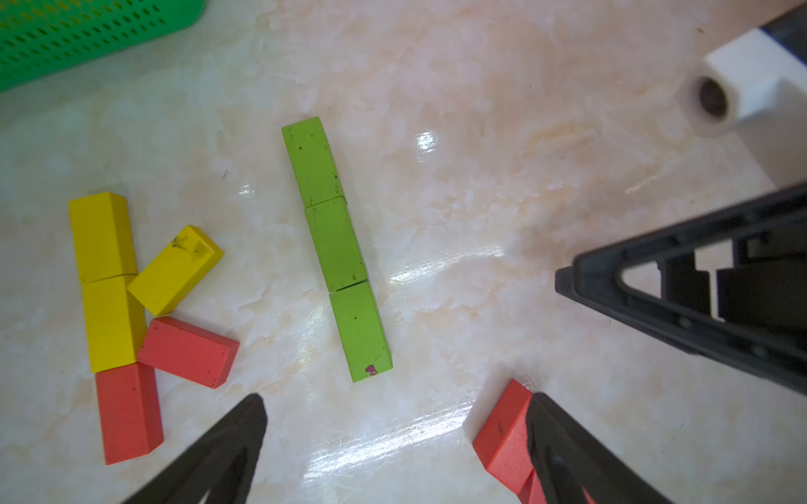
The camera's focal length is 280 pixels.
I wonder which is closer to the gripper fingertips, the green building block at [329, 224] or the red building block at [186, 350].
The green building block is closer.
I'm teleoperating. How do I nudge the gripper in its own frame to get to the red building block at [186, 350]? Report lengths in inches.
The fingertips will meet the red building block at [186, 350] after a gripper-frame move of 6.1 inches left, 2.6 inches down and 3.5 inches forward.
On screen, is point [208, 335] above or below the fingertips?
Point [208, 335] appears above the fingertips in the image.
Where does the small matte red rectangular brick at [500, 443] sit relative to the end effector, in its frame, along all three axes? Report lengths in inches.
Go 2.8 inches right, 4.7 inches down and 2.2 inches forward.
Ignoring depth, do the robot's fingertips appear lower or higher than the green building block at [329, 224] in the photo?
In the photo, the robot's fingertips appear lower than the green building block at [329, 224].
